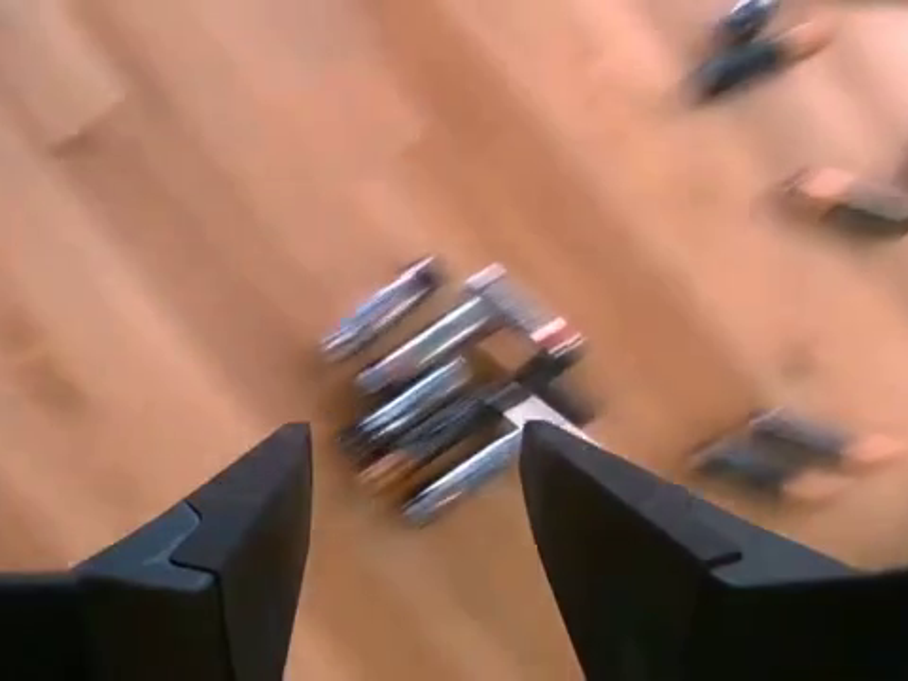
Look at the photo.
the copper-topped battery located at (871, 207) offset left or right of the gripper: 198 millimetres to the right
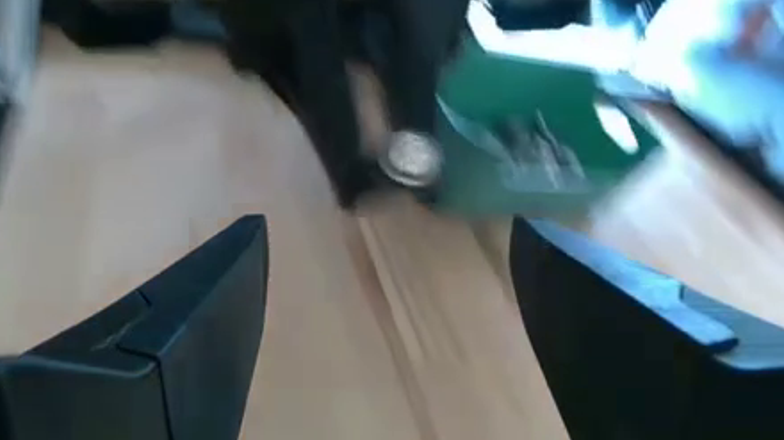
the teal bin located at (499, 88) offset left or right of the gripper: 133 millimetres to the right
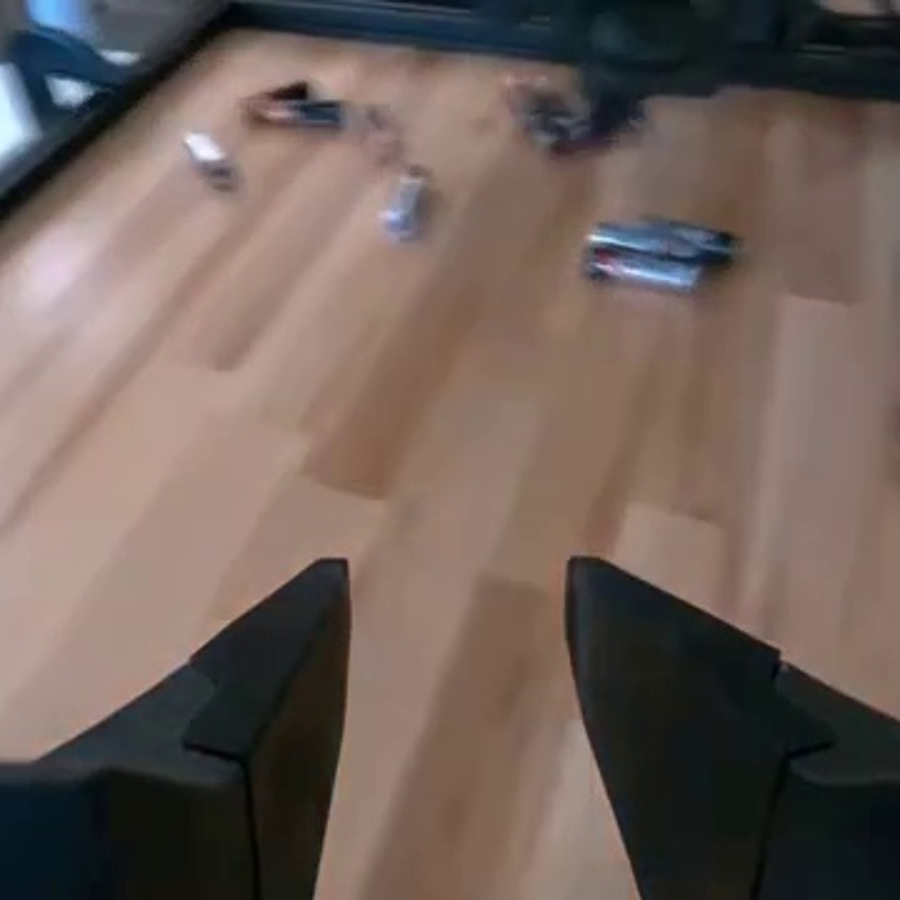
the silvery-grey battery located at (626, 266) offset left or right of the gripper: 98 millimetres to the right
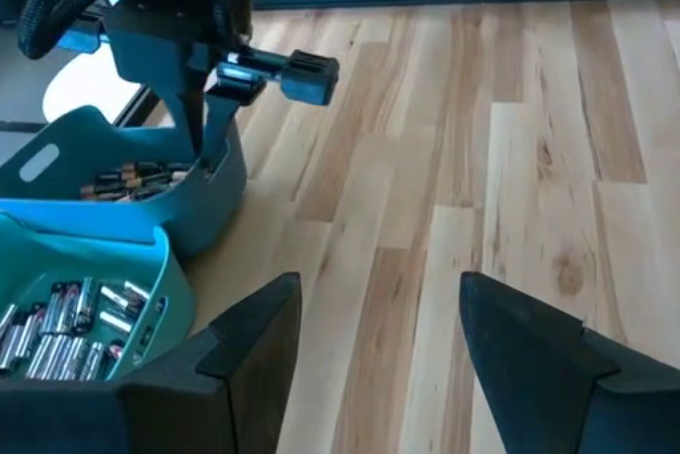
the silvery AA battery located at (39, 360) offset left or right of the gripper: 254 millimetres to the left
